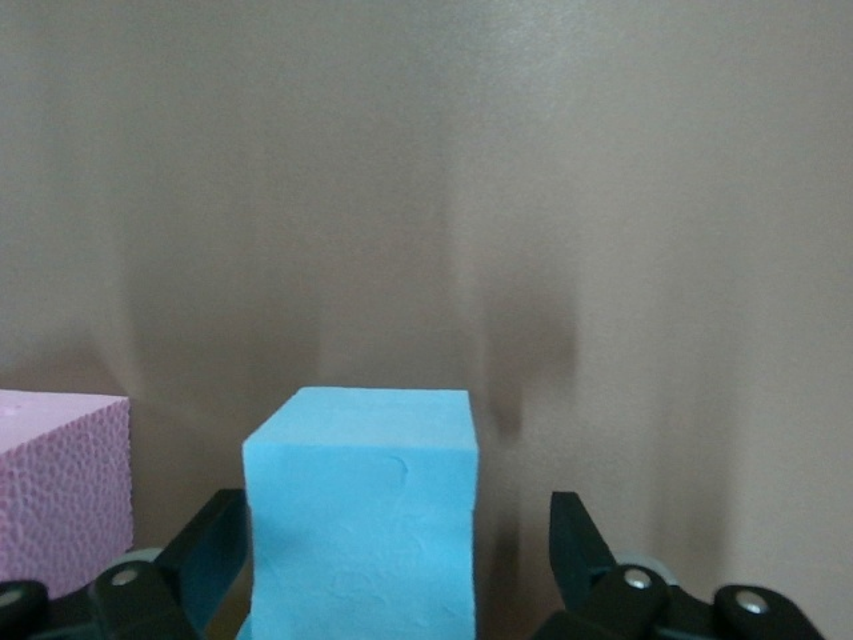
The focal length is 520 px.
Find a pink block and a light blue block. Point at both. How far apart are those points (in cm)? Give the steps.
Pink block: at (67, 516), depth ≈ 16.1 cm
Light blue block: at (363, 474), depth ≈ 12.7 cm
Difference across the image ≈ 10.1 cm
Depth difference = 16.1 - 12.7 = 3.4 cm
Total distance = sqrt(difference across the image^2 + depth difference^2) = sqrt(10.1^2 + 3.4^2) = 10.7 cm
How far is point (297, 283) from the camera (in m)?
0.18
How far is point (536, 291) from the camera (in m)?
0.18
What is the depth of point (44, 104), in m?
0.18
